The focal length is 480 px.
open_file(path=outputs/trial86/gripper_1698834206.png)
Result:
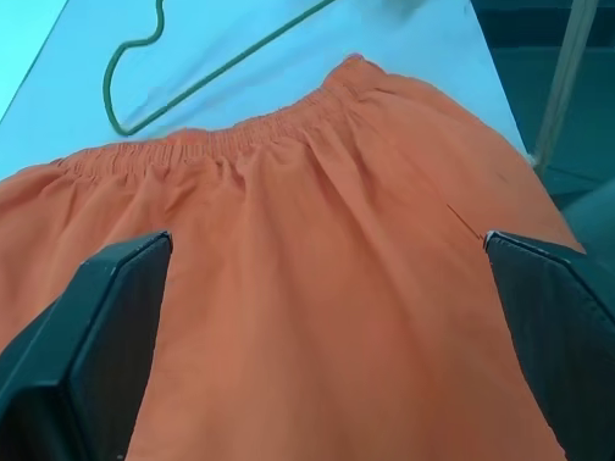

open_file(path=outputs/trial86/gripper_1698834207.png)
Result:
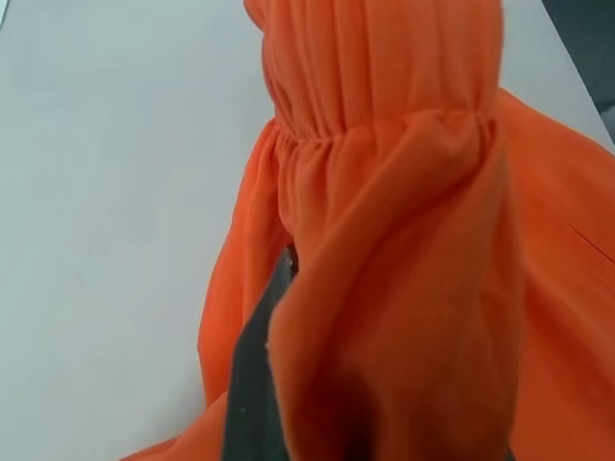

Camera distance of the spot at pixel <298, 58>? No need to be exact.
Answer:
8 centimetres
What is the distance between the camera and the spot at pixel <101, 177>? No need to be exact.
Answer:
26 centimetres
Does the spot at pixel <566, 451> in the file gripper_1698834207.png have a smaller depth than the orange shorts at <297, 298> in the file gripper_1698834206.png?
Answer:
Yes
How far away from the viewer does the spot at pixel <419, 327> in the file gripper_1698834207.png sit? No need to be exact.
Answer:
8 centimetres
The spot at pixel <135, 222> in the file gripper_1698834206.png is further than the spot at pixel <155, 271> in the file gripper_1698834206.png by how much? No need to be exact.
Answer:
15 centimetres
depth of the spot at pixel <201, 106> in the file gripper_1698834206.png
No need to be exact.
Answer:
34 centimetres
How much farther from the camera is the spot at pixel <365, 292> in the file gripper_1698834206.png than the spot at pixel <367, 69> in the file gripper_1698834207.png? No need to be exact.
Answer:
14 centimetres
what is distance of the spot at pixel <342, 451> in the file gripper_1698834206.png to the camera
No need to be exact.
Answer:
18 centimetres
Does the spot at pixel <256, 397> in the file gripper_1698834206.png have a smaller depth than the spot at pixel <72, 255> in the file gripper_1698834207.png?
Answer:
Yes
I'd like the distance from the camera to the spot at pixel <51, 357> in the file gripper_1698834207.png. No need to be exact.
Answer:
21 centimetres
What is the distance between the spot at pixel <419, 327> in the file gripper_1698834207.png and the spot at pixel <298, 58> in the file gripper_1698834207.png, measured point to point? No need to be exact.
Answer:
5 centimetres
